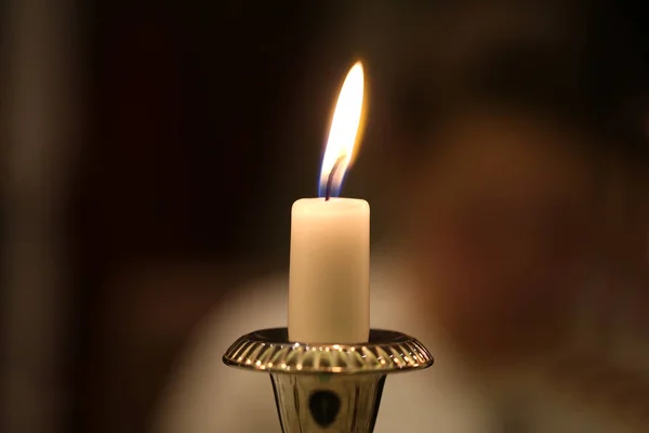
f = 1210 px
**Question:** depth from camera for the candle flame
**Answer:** Approximately 34.7 cm

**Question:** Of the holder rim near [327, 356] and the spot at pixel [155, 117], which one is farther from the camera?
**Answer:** The spot at pixel [155, 117]

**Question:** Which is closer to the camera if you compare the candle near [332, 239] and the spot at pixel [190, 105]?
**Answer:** The candle near [332, 239]

